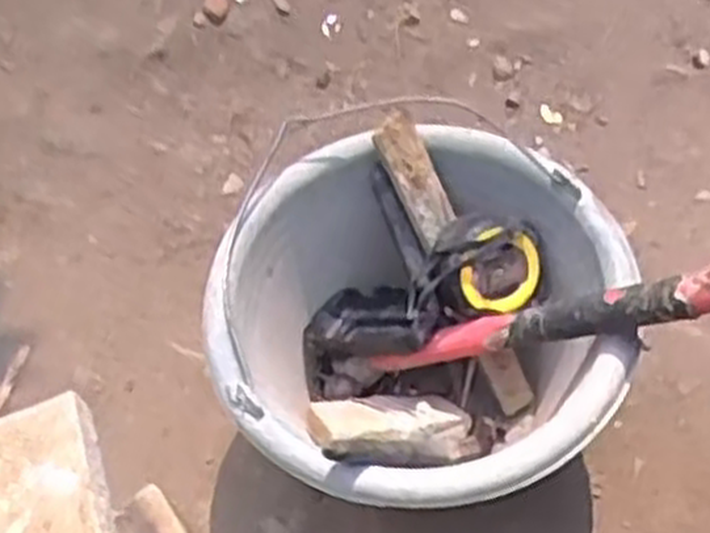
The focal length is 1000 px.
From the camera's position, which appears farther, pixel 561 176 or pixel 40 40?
pixel 40 40

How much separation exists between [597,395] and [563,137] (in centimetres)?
33.6

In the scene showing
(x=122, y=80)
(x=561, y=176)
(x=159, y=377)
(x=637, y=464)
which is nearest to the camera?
(x=561, y=176)

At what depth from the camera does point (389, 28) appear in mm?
900

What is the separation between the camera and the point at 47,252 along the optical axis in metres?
0.83

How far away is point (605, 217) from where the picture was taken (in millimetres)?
620

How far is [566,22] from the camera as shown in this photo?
888mm

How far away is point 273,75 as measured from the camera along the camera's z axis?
2.924ft

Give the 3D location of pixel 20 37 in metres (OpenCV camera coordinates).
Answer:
(-0.308, -0.211, 0.920)

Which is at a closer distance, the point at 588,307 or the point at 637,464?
the point at 588,307

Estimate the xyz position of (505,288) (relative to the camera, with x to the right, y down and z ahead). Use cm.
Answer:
(9.8, 1.4, 65.2)

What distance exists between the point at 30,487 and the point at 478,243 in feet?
1.04

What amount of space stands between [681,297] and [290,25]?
49.8 cm

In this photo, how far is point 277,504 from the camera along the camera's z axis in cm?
69.1

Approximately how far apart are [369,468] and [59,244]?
401 millimetres

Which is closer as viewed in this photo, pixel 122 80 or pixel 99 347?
pixel 99 347

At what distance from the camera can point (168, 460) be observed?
73.7 centimetres

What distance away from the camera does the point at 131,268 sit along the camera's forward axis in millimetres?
821

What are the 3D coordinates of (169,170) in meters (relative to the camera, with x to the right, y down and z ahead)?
(-0.157, -0.082, 0.849)

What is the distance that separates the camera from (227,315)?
1.994 ft

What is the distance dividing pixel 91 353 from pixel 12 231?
14.0 cm

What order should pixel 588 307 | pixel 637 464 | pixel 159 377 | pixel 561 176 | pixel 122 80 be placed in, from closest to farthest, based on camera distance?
pixel 588 307
pixel 561 176
pixel 637 464
pixel 159 377
pixel 122 80

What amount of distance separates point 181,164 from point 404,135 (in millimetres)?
271
